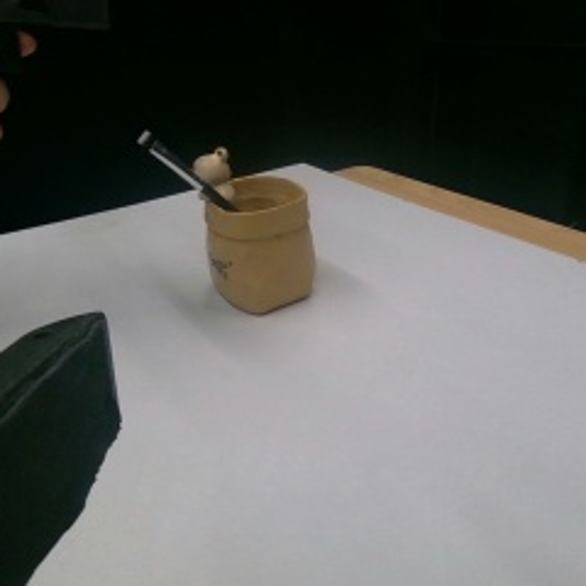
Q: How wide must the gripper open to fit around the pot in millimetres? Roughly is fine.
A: Probably around 73 mm.
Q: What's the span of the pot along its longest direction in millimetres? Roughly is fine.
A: 104 mm, roughly.
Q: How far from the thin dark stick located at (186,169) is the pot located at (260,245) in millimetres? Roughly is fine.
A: Roughly 68 mm.
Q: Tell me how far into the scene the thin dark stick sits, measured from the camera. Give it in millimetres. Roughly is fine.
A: 345 mm or so.
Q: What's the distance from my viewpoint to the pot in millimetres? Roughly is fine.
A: It's 348 mm away.
